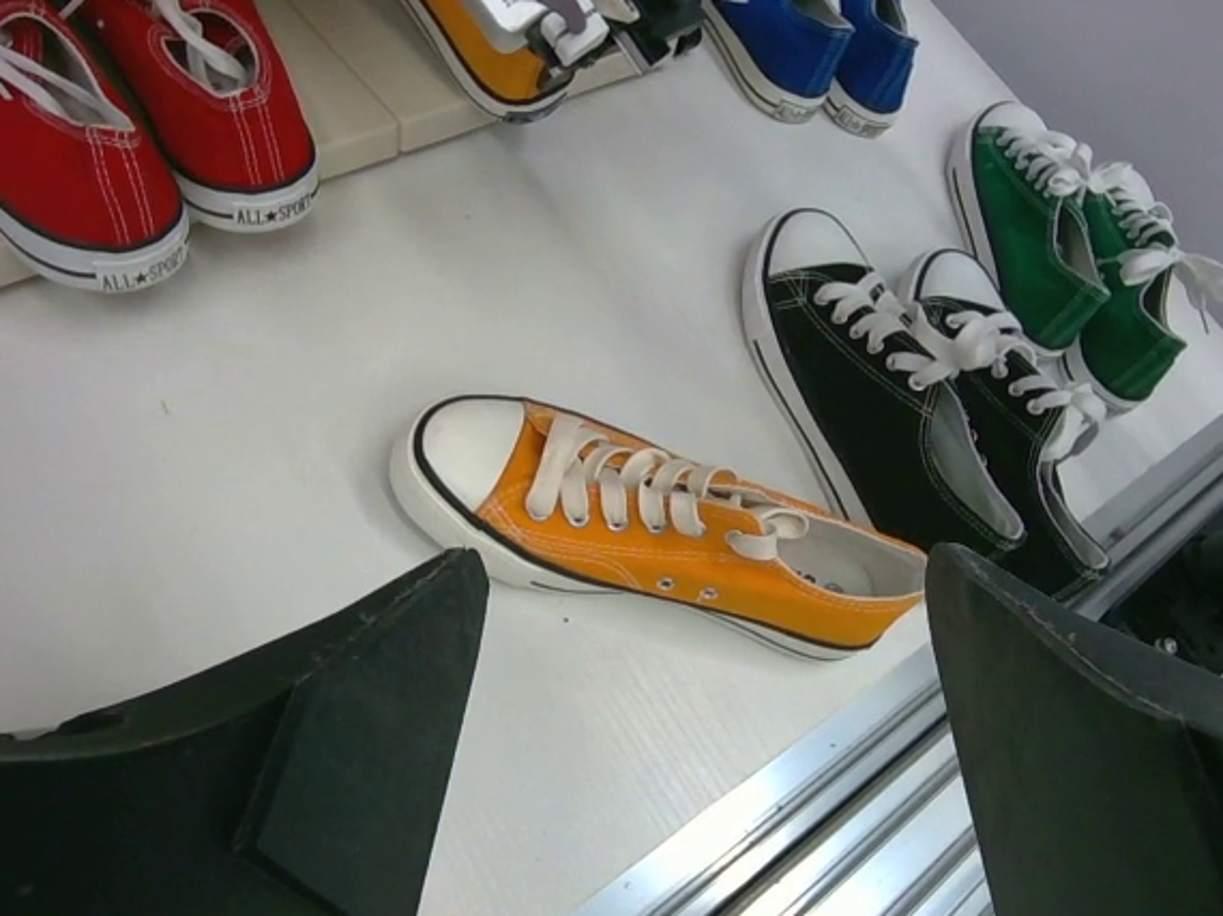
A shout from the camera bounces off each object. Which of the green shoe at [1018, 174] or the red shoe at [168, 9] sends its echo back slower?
The green shoe
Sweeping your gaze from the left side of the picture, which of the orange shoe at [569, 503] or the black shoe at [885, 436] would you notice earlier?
The orange shoe
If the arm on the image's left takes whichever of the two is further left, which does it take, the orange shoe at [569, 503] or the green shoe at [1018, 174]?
The orange shoe
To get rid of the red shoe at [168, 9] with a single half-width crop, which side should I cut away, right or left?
Left
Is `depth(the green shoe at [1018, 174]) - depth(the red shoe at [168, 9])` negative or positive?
Positive
